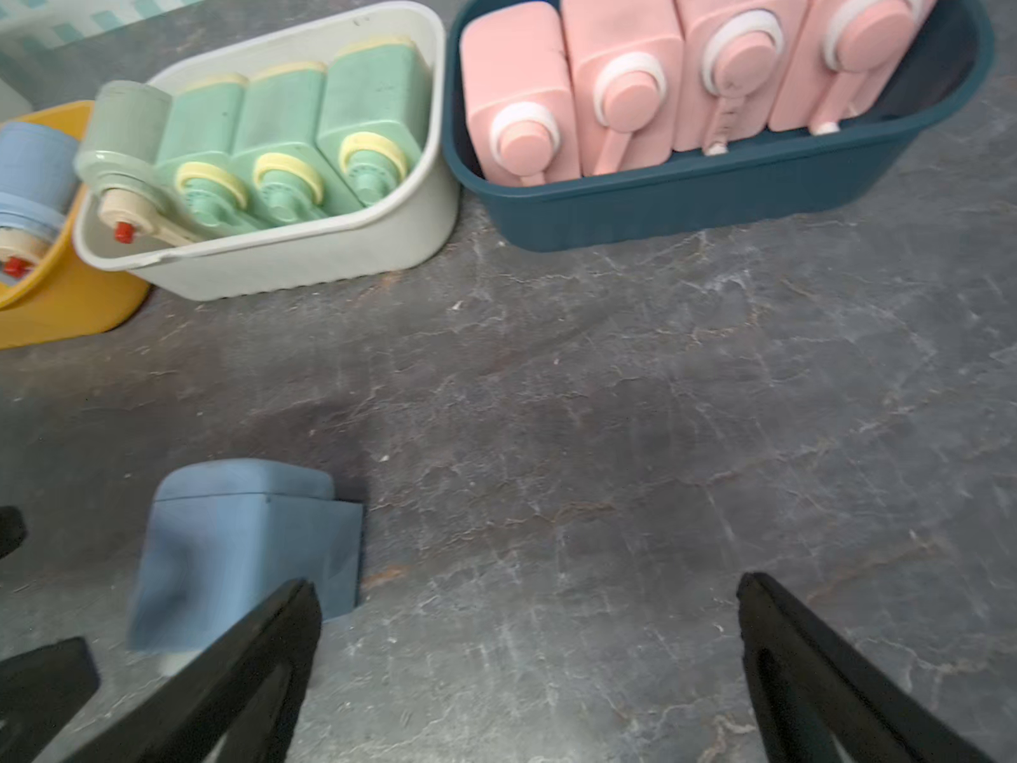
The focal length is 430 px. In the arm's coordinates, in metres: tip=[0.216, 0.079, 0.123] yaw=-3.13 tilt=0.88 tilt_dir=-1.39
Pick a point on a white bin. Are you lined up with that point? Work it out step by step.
White bin: at (389, 236)
Going straight down, the gripper lands at: (576, 588)
Offset right in the picture ≈ -0.094 m
Offset up in the picture ≈ 0.169 m
Picture right, in the arm's axes = (cos(yaw), sin(yaw)) = (cos(-3.13), sin(-3.13)) = (-1.000, -0.012)
Picture up, in the arm's axes = (-sin(yaw), cos(yaw)) = (0.012, -1.000)
Move = offset right × picture right + offset up × picture up = -0.094 × (-1.000, -0.012) + 0.169 × (0.012, -1.000) = (0.096, -0.168) m
New position = tip + move = (0.216, 0.079) + (0.096, -0.168) = (0.312, -0.089) m
Length of the move = √(0.096² + (-0.168)²) = 0.193 m
Lined up (within 0.02 m)? 0.193 ≥ 0.02, so no
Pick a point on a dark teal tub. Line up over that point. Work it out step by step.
Dark teal tub: at (784, 173)
Going straight down, the gripper lands at: (576, 588)
Offset right in the picture ≈ 0.108 m
Offset up in the picture ≈ 0.165 m
Picture right, in the arm's axes = (cos(yaw), sin(yaw)) = (cos(-3.13), sin(-3.13)) = (-1.000, -0.012)
Picture up, in the arm's axes = (-sin(yaw), cos(yaw)) = (0.012, -1.000)
Move = offset right × picture right + offset up × picture up = 0.108 × (-1.000, -0.012) + 0.165 × (0.012, -1.000) = (-0.106, -0.166) m
New position = tip + move = (0.216, 0.079) + (-0.106, -0.166) = (0.110, -0.087) m
Length of the move = √((-0.106)² + (-0.166)²) = 0.197 m
Lined up before moving (within 0.02 m)? 0.197 ≥ 0.02, so no
